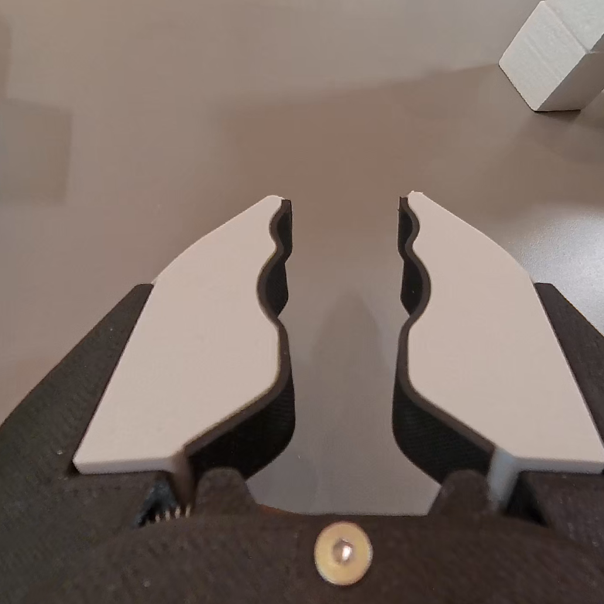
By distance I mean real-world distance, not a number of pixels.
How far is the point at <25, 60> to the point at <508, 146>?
251 mm.
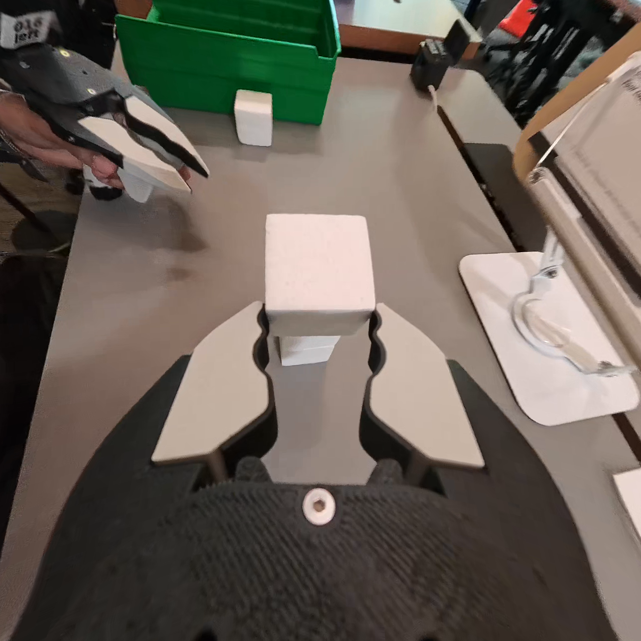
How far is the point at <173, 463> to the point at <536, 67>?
2888 mm.
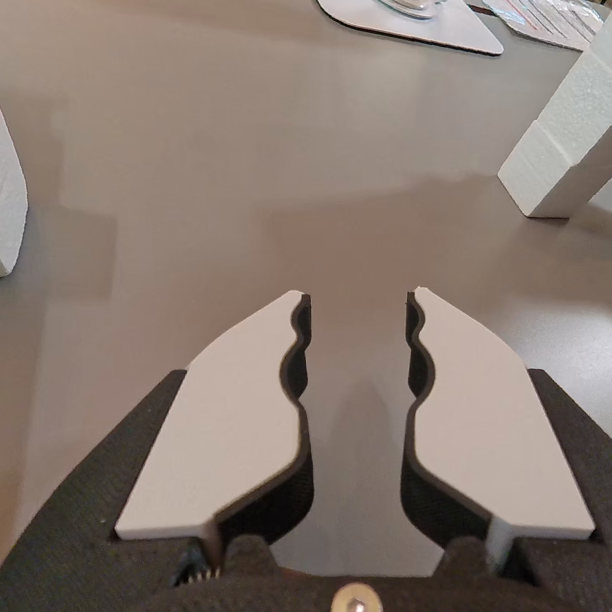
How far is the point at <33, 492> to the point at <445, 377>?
138 mm.
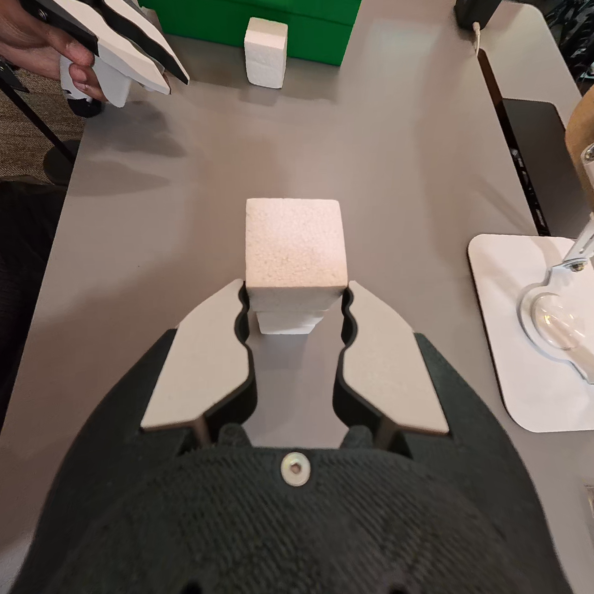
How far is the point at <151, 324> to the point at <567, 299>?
471 mm.
